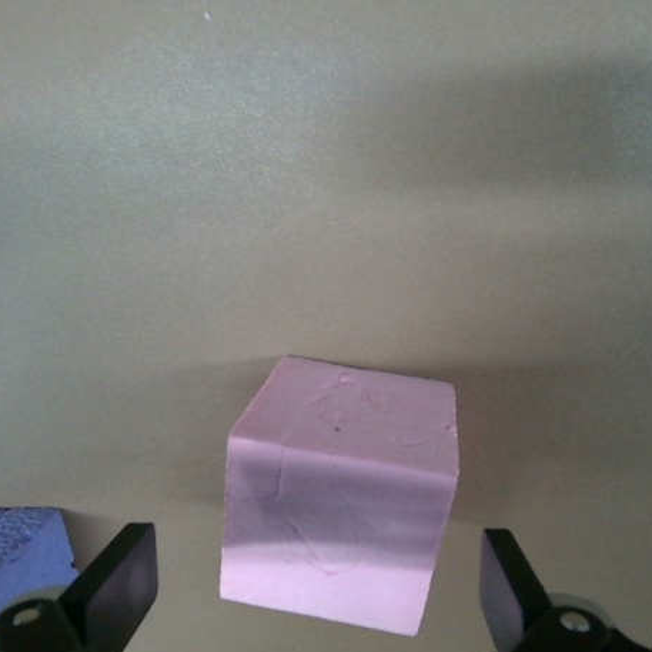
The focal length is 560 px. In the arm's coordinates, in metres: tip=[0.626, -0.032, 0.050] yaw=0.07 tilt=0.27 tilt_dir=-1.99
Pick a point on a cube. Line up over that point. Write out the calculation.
Cube: pixel (340, 492)
Spot straight below the gripper: (319, 557)
Error right in the image: about 0.008 m
Error up in the image: about 0.025 m
Image right, in the arm's axes = (cos(yaw), sin(yaw)) = (cos(0.07), sin(0.07)) = (0.998, 0.070)
Image up, in the arm's axes = (-sin(yaw), cos(yaw)) = (-0.070, 0.998)
Move = error right * image right + error up * image up = 0.008 * (0.998, 0.070) + 0.025 * (-0.070, 0.998) = (0.006, 0.026) m
Goal = tip + move = (0.626, -0.032) + (0.006, 0.026) = (0.632, -0.006) m
Distance to move = sqrt(0.006^2 + 0.026^2) = 0.027 m
Already lined up (within 0.02 m)? 0.027 >= 0.02, so no
